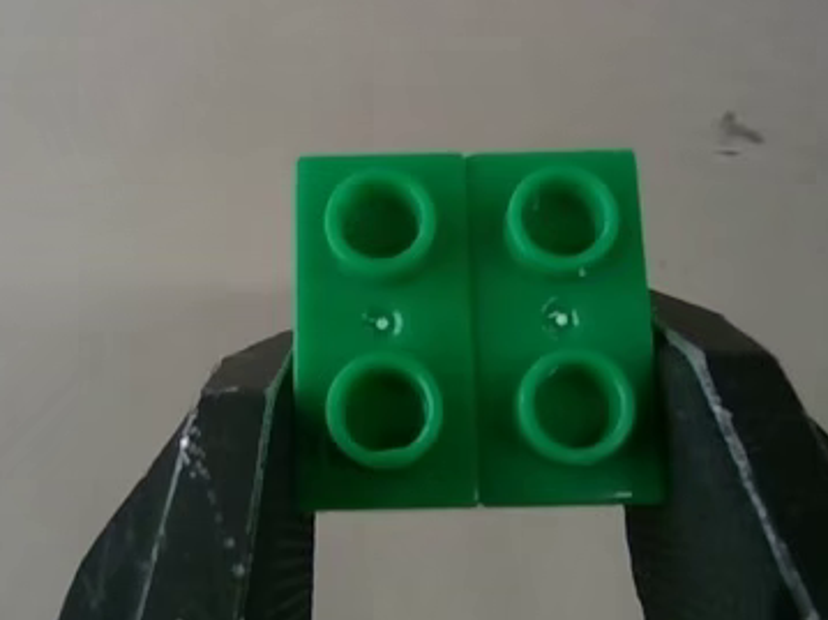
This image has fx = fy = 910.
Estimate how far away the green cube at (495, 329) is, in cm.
8.2
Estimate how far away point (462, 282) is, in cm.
8.4
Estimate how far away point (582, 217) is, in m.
0.09
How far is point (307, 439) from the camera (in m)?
0.08
